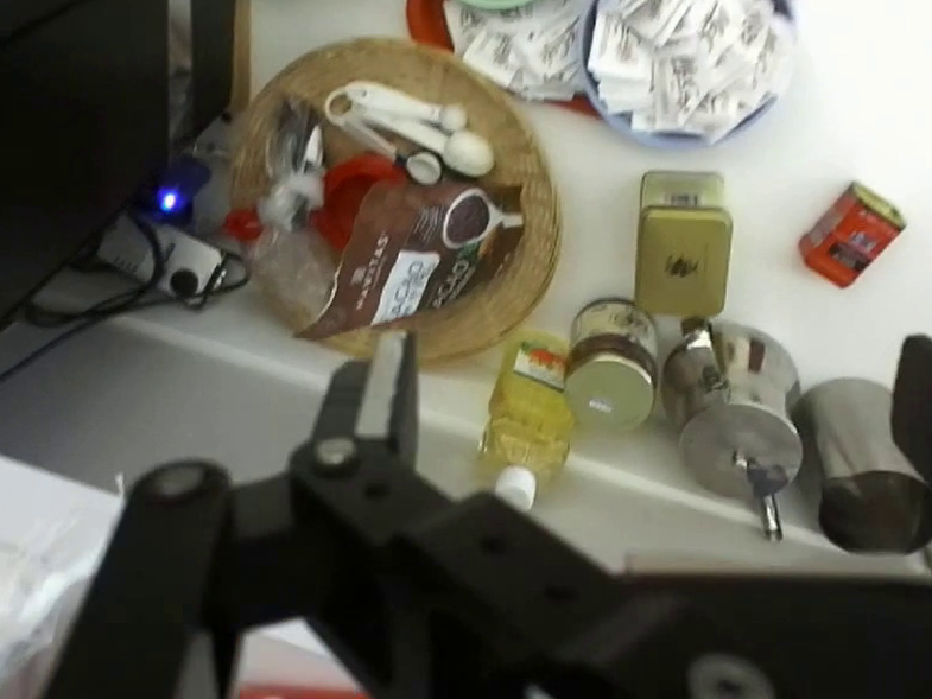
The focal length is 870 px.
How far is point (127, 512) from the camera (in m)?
0.103
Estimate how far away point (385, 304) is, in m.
0.702
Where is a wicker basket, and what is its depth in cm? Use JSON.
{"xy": [392, 58], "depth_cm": 69.3}
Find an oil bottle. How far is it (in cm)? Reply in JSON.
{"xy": [528, 415], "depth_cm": 73.6}
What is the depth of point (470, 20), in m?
0.660
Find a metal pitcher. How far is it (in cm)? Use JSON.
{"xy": [861, 462], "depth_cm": 69.8}
